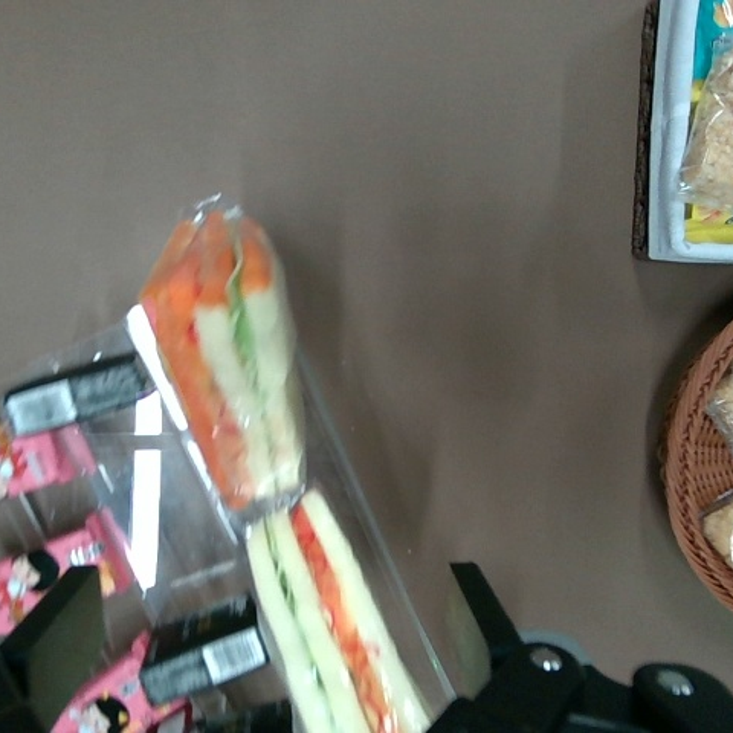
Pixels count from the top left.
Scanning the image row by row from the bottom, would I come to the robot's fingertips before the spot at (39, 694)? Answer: no
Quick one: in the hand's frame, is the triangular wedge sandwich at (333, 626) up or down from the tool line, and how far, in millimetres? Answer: down by 84
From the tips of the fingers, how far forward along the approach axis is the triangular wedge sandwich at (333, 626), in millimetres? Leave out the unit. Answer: 111
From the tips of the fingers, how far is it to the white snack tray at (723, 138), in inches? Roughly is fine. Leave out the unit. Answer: 18
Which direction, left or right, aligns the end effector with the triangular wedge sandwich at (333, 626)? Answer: right
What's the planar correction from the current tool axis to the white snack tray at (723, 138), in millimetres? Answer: right by 295, up by 181
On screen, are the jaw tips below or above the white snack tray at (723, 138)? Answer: below
